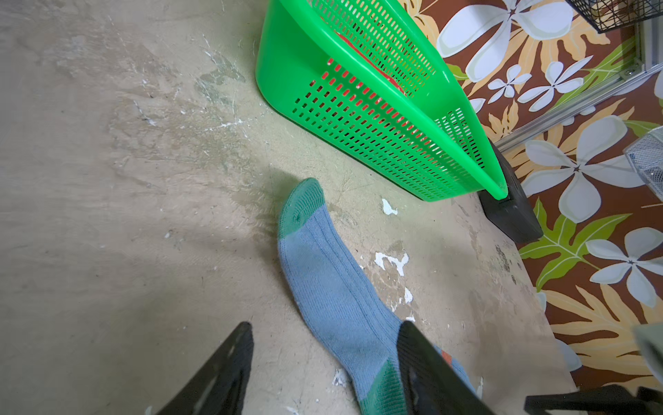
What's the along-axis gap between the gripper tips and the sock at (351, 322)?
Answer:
~2.3 inches
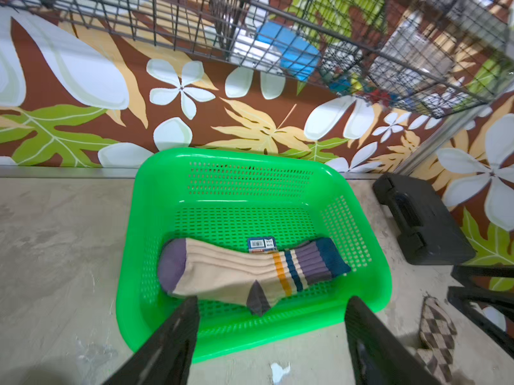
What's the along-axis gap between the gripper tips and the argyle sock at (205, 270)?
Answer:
~6.8 inches
